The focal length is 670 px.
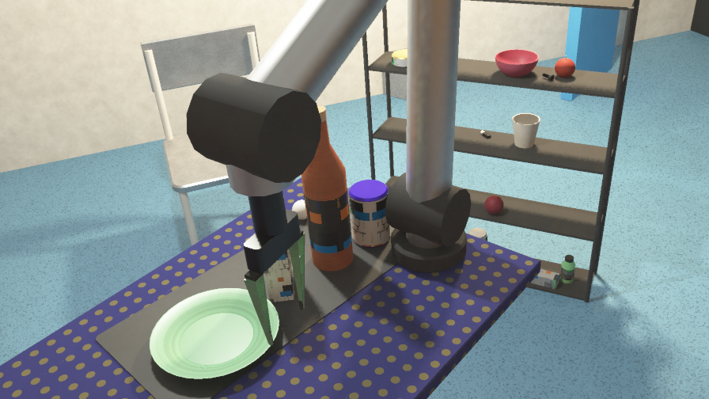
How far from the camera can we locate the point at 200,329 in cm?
109.0

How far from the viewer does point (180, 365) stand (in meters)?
1.015

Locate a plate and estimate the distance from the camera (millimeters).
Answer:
(210, 334), 1078 millimeters

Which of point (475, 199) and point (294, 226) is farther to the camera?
point (475, 199)

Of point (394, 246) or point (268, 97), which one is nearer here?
point (268, 97)

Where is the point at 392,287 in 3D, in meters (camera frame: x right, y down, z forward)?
(0.066, 0.153, 1.154)

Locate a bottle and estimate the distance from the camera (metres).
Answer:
(327, 206), 1.128 metres

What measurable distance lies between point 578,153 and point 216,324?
1.477 m

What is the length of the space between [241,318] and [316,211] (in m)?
0.217

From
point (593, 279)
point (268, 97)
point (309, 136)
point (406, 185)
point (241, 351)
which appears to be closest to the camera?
point (268, 97)

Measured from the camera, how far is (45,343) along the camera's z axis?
109.7cm

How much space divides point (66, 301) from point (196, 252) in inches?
59.41

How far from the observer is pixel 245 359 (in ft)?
3.315

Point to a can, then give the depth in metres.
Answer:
(369, 213), 1.207 metres

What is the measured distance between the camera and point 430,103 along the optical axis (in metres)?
1.044

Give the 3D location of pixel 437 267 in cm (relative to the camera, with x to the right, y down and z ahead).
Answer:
(14.6, 11.8, 116.8)

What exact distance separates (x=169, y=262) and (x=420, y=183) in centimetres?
50.4

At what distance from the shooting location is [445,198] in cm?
112.0

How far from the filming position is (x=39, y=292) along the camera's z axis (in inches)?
102.08

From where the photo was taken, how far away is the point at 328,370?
1.004 metres
